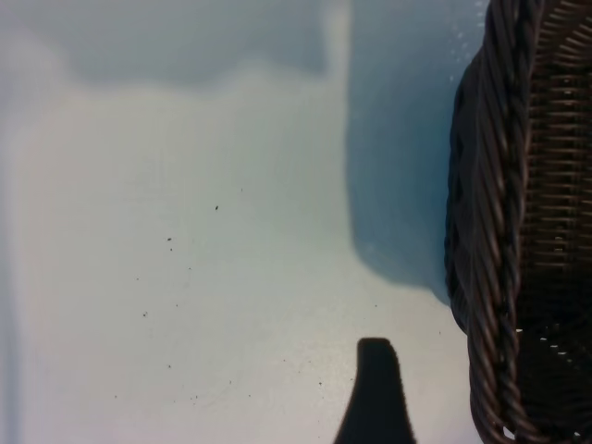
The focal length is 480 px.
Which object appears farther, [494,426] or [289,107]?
[289,107]

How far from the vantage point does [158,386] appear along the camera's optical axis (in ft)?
0.546

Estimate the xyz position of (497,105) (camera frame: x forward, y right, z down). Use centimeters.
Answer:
(11.3, 4.6, -2.4)

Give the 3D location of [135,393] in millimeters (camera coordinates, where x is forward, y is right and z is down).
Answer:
(166, -57, 63)

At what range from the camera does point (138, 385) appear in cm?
16.5

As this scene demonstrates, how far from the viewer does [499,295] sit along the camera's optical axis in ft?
0.389

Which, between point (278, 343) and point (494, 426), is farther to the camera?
point (278, 343)

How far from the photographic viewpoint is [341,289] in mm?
169

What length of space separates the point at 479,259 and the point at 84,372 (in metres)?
0.132

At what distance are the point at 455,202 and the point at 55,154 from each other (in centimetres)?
12.6

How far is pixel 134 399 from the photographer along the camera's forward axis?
16.6 cm

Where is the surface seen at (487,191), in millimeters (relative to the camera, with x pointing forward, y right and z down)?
(116, 45, -4)

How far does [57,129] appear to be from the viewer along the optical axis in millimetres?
146

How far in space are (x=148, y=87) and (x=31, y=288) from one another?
0.074 m

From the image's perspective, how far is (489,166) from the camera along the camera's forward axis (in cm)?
11.5

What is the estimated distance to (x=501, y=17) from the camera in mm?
113

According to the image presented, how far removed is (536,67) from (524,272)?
6.7cm

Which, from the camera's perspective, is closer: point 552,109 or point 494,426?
point 494,426

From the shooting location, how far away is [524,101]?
11.2 centimetres

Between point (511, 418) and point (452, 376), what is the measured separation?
0.059 metres

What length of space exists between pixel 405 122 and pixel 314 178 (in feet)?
0.118
